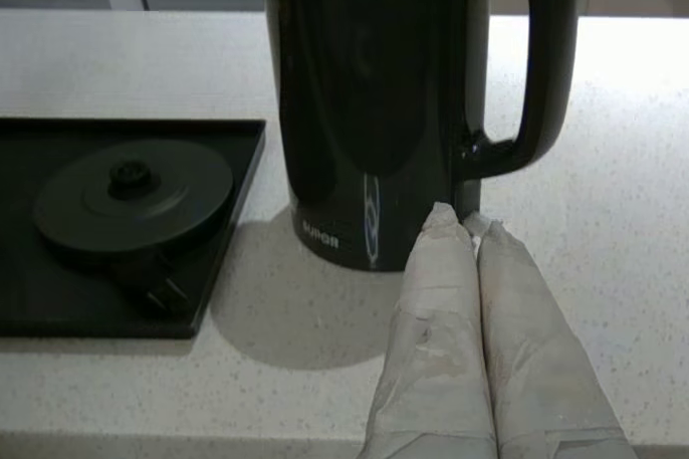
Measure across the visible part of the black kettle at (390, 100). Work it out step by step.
True size ~ 16.6 cm
Edges: (278, 100), (566, 100)
Apparent size = 566 - 278 = 288 px
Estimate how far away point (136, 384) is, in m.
0.366
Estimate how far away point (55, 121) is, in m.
0.547
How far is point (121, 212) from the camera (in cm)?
44.2
